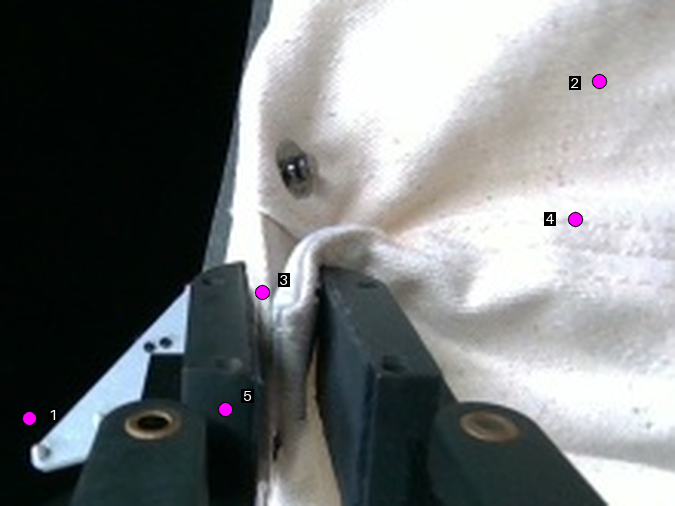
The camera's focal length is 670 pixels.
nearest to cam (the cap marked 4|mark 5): mark 5
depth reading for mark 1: 1.115 m
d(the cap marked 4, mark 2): 0.033 m
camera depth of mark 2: 0.173 m
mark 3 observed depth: 0.115 m
